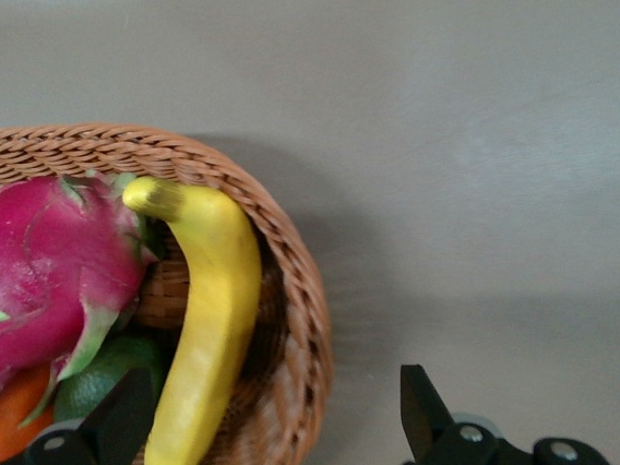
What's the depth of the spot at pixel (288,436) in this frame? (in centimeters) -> approximately 22.9 cm
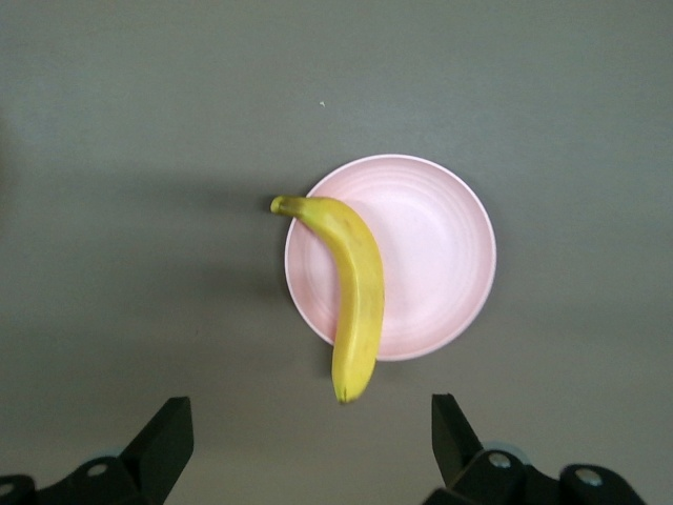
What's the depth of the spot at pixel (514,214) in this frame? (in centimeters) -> approximately 39.3 cm
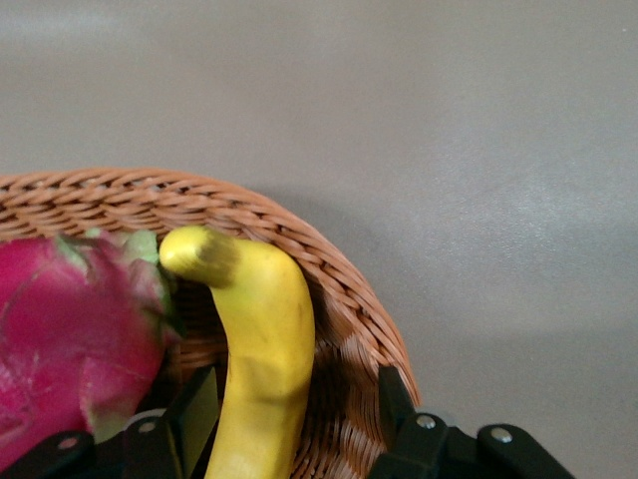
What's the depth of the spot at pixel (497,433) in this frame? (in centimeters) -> approximately 10.2 cm
